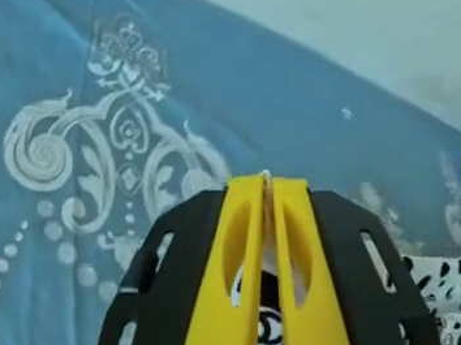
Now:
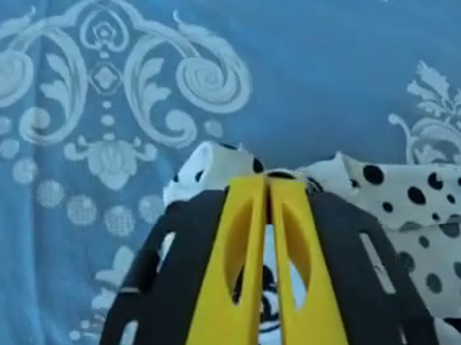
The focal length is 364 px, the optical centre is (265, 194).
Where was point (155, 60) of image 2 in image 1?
[167, 168]
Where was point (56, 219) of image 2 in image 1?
[91, 296]
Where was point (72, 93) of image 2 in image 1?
[103, 189]
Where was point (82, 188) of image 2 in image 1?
[110, 274]
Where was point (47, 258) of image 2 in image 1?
[84, 325]
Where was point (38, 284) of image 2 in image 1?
[77, 344]
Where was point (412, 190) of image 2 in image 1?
hidden
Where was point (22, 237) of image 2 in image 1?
[65, 307]
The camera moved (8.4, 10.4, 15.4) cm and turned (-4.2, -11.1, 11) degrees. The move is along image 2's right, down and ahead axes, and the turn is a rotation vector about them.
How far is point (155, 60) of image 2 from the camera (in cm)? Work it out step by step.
Same point in image 1: (167, 168)
Lens distortion: too large to triangulate
Depth by eye ≈ 42.6 cm
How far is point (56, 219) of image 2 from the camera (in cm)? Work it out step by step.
Same point in image 1: (91, 296)
Lens distortion: too large to triangulate
Depth by eye ≈ 30.4 cm
